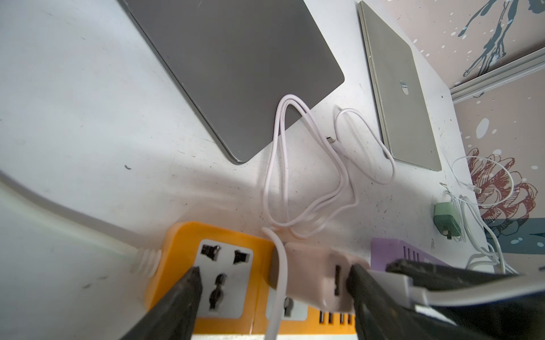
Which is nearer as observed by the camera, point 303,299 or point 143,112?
point 303,299

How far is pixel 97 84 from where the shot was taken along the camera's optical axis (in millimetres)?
118

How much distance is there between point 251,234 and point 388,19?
591 mm

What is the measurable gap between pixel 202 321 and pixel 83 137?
11.5cm

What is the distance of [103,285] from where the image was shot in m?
0.100

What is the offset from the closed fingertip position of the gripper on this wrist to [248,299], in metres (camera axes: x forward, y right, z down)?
(0.014, -0.013, 0.021)

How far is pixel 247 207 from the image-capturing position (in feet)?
0.505

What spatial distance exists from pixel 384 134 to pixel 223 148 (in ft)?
0.874

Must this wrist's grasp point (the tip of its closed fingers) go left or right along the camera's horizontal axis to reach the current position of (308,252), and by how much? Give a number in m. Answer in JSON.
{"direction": "right", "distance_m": 0.019}

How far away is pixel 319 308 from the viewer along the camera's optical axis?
0.087m

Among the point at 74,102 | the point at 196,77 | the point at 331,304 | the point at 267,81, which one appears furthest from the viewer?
the point at 267,81

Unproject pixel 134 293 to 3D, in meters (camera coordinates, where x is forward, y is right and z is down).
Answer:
(0.106, -0.076, 0.066)

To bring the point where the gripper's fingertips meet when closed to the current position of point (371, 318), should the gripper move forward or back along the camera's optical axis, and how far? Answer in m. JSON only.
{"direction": "back", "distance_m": 0.021}

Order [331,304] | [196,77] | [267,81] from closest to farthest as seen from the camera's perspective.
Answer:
1. [331,304]
2. [196,77]
3. [267,81]

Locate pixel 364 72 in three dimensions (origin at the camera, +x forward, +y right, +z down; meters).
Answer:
(0.327, 0.160, -0.151)

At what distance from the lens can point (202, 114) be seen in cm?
13.9

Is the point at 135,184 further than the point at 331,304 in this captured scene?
Yes

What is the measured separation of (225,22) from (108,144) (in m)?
0.136

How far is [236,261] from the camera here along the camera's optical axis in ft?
0.363

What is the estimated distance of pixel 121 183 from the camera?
114 millimetres

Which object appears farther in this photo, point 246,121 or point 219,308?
point 246,121

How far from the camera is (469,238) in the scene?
43.8 cm

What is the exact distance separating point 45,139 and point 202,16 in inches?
5.30

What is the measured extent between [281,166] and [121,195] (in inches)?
4.80

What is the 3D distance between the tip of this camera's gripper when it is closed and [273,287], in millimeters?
26

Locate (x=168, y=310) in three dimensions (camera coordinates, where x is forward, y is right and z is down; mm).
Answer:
(68, -37, 48)

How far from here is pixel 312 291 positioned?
90 mm
